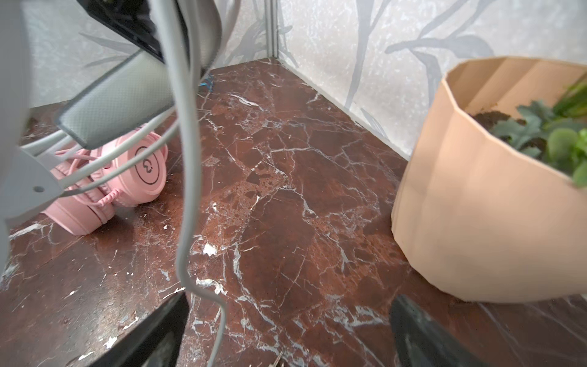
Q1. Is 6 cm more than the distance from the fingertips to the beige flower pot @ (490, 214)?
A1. No.

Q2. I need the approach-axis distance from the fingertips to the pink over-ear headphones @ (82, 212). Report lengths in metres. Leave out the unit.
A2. 0.146

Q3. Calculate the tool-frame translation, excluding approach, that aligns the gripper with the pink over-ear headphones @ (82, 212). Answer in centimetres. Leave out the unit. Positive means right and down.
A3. [-23.9, 4.9]

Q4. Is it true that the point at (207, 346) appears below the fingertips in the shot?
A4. Yes.

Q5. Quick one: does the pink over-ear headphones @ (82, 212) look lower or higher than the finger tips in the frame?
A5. Higher.

